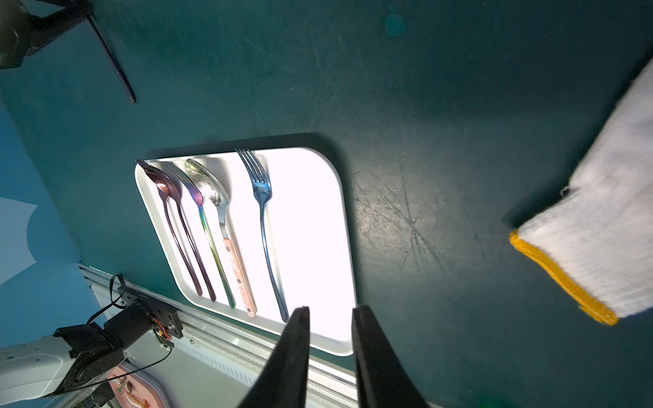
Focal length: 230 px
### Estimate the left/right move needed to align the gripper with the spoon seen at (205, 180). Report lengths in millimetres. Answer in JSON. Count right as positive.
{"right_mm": -139}

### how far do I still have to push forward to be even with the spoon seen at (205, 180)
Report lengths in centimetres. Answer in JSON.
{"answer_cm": 17.1}

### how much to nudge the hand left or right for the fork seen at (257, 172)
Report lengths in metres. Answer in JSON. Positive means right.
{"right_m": -0.073}

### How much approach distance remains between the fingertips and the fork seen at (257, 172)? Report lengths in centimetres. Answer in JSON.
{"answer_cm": 15.1}

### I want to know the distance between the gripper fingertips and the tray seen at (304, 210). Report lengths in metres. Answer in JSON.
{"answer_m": 0.136}

